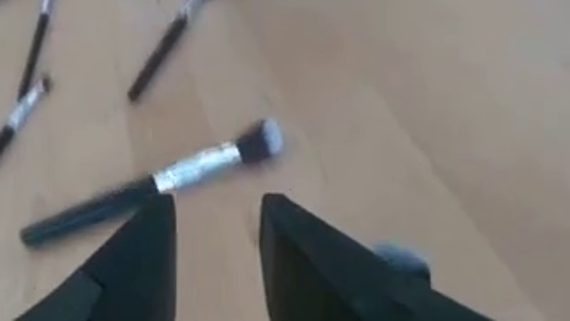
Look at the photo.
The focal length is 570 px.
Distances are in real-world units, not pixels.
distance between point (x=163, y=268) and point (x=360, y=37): 12.7 in
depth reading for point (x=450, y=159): 12.1 in
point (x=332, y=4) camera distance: 16.0 in
